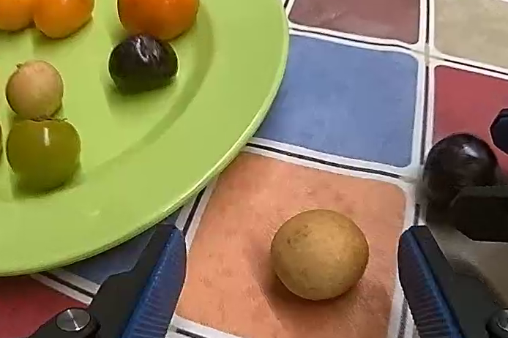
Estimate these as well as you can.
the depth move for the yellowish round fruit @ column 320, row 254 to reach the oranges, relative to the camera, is farther
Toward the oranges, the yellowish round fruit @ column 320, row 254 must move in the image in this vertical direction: up.
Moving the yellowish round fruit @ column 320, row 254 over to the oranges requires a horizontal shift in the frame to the left.
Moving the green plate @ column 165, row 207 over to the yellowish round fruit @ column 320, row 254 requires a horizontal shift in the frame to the right.
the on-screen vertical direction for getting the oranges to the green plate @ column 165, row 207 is down
